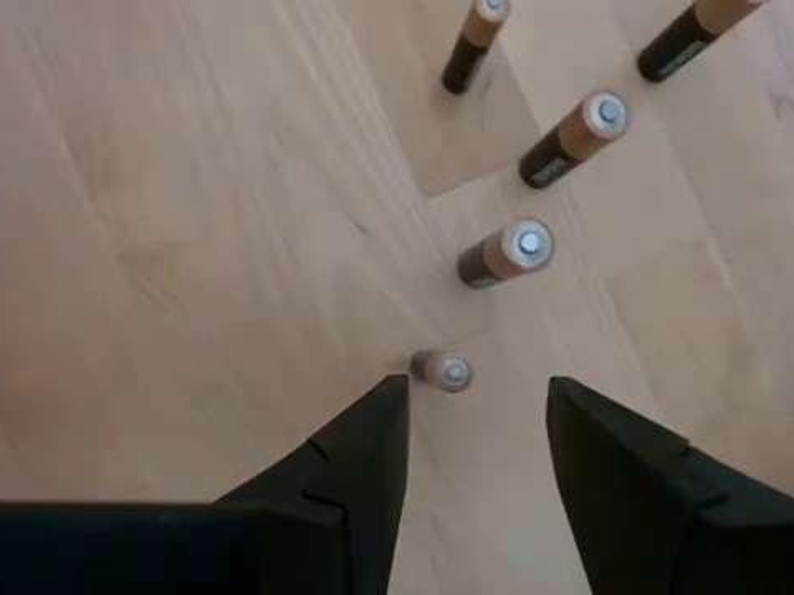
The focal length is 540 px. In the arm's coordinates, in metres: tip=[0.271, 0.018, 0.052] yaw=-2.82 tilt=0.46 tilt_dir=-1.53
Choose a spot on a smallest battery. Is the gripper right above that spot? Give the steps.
Smallest battery: at (442, 371)
Where the gripper would land: (466, 387)
Error right in the image ≈ -0.006 m
Error up in the image ≈ 0.004 m
Image right, in the arm's axes = (cos(yaw), sin(yaw)) = (cos(-2.82), sin(-2.82)) = (-0.949, -0.316)
Image up, in the arm's axes = (-sin(yaw), cos(yaw)) = (0.316, -0.949)
Move = error right × image right + error up × image up = -0.006 × (-0.949, -0.316) + 0.004 × (0.316, -0.949) = (0.007, -0.002) m
Target = tip + move = (0.271, 0.018) + (0.007, -0.002) = (0.278, 0.016) m
Distance to move = √(0.007² + (-0.002)²) = 0.007 m
Lined up (within 0.02 m)? 0.007 < 0.02, so yes
